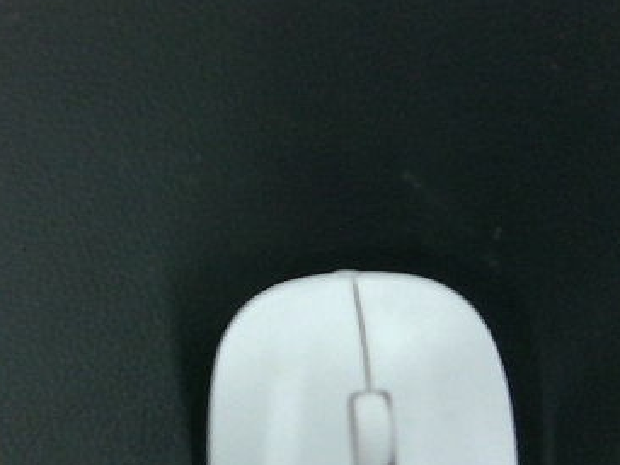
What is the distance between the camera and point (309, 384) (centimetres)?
14.1 cm

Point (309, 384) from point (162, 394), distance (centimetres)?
3.2 cm

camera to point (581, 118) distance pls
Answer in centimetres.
15.1 cm

